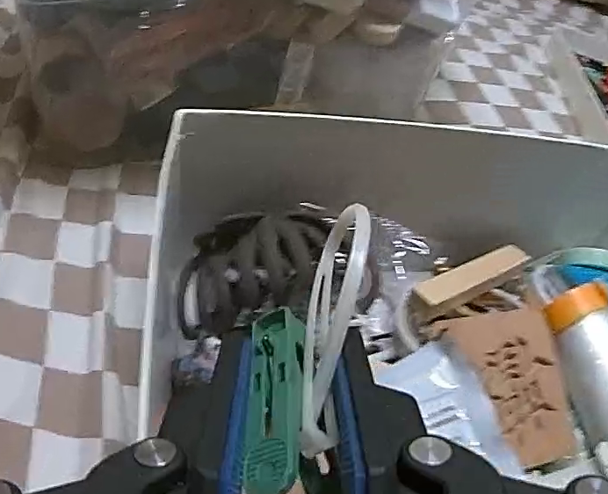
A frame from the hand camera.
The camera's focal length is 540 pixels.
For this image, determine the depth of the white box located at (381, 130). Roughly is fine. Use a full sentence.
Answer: In this image, the depth of the white box located at (381, 130) is roughly 0.27 m.
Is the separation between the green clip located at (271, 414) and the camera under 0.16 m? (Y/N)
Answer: Y
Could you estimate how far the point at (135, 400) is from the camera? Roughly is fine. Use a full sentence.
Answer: The distance from the camera to the point at (135, 400) is 0.26 m.
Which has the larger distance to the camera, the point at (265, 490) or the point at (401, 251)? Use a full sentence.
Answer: Of the point at (265, 490) and the point at (401, 251), the more remote from the camera is the point at (401, 251).
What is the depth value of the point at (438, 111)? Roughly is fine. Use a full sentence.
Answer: From the viewpoint of this photo, the point at (438, 111) is 0.50 m away.
